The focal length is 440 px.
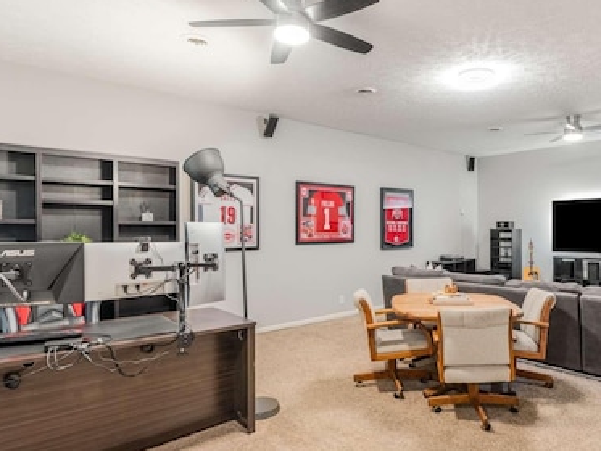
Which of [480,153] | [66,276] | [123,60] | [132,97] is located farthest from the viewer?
[480,153]

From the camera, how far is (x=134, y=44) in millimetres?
3622

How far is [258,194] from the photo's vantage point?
547 centimetres

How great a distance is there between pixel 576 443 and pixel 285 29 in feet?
9.75

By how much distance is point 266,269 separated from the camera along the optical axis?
18.2 feet

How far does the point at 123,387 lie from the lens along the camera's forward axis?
2.66m

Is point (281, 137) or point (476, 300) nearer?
point (476, 300)

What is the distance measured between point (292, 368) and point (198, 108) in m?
2.96

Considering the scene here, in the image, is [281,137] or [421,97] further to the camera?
[281,137]

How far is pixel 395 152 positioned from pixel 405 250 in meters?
1.59

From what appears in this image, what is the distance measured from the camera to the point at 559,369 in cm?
359

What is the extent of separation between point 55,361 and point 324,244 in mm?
4042

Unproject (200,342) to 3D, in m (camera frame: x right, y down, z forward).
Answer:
(-0.59, 0.73, 2.88)

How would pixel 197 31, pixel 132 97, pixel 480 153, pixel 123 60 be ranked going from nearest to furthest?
pixel 197 31
pixel 123 60
pixel 132 97
pixel 480 153

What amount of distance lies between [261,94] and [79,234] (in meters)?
2.17

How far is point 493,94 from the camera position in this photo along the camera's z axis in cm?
433

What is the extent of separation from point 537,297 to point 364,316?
139 cm

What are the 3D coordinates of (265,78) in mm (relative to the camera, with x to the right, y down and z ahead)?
(-290, -1365, 4214)

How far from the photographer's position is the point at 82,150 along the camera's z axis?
444cm

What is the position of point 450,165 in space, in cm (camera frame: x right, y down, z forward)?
(277, -110, 772)

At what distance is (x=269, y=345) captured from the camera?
487 centimetres

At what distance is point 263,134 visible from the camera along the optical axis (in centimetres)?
551

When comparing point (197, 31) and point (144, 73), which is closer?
point (197, 31)
